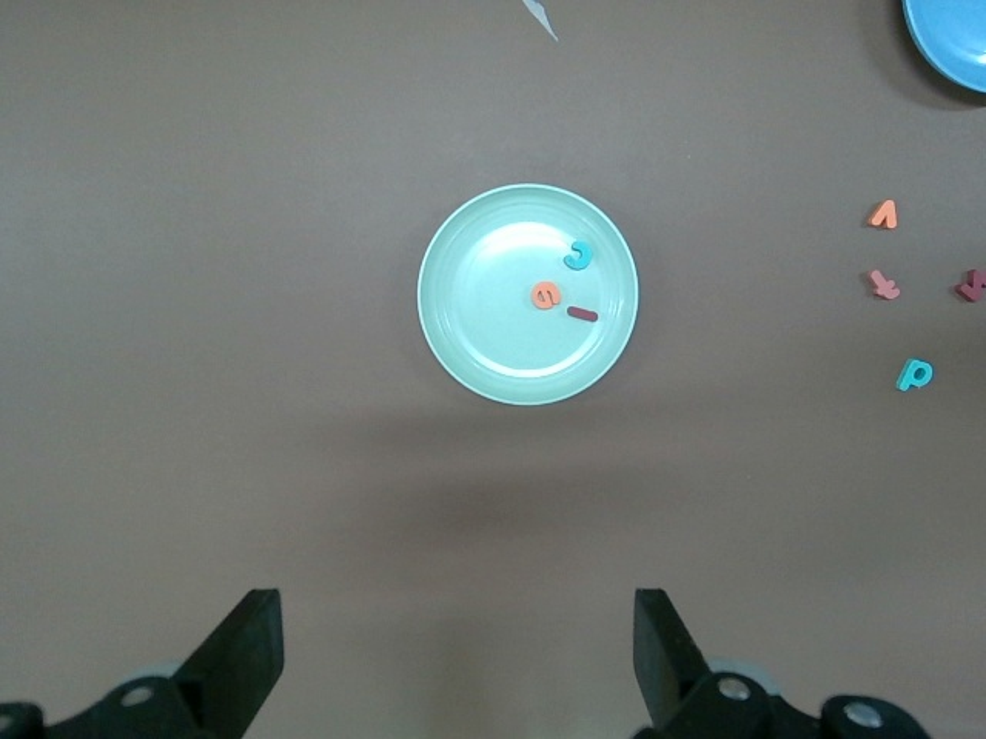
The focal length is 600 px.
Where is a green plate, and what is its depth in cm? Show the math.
Position in the image: (518, 353)
Edges: (418, 294), (637, 294)
Span in pixels = 637 - 418 = 219 px
Actual span ≈ 19.6 cm
Depth = focal length × actual span / span in pixels = 600 × 19.6 / 219 = 53.7 cm
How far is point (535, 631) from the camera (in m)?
0.61
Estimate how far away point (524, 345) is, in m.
0.56
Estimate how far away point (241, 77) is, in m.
0.53
